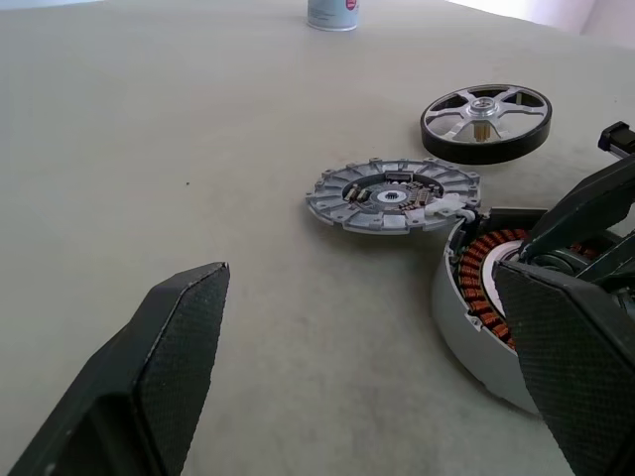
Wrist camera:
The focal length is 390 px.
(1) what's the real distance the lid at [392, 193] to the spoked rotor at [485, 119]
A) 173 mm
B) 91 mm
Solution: B
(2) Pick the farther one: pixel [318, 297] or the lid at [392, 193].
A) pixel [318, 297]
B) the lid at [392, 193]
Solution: B
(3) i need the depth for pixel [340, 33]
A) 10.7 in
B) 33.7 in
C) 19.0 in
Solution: C
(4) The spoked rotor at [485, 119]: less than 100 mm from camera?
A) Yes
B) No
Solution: B
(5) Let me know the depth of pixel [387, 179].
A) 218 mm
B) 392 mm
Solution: A
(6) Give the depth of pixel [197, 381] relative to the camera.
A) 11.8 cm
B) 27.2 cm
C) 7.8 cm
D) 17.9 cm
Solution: C
